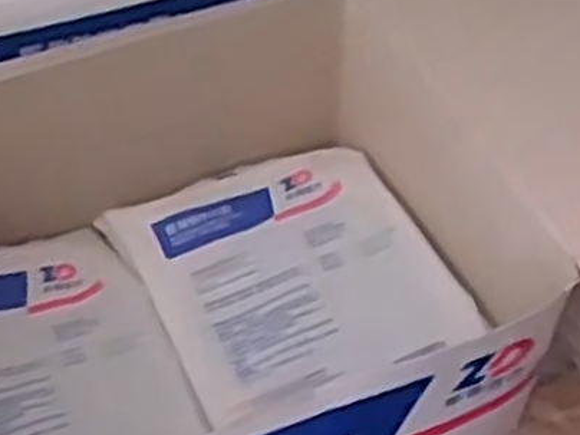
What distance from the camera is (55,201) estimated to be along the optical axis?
20.51 inches

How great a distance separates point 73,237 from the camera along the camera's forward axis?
1.727ft

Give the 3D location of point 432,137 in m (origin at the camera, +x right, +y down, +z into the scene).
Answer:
(0.063, -0.035, 0.468)

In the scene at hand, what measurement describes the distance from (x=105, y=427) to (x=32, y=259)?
10.9 centimetres

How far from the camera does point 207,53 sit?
52.3 centimetres

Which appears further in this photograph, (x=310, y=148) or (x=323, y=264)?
(x=310, y=148)

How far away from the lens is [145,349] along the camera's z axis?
465mm

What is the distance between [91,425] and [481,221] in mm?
188

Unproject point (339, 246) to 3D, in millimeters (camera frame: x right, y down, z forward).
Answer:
(23, 14, 499)

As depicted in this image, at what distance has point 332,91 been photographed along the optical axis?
539 millimetres

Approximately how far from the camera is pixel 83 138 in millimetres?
519

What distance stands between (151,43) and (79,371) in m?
0.166

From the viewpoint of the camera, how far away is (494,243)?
17.46 inches

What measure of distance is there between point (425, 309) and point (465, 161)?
0.233 ft

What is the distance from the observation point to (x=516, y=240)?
425mm

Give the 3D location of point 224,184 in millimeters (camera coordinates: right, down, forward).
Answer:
(-34, -16, 533)

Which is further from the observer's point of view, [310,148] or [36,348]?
[310,148]

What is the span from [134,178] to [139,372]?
0.117 metres

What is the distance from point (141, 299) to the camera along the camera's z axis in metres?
0.483

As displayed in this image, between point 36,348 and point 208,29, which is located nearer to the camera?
point 36,348

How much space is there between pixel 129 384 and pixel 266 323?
0.223ft
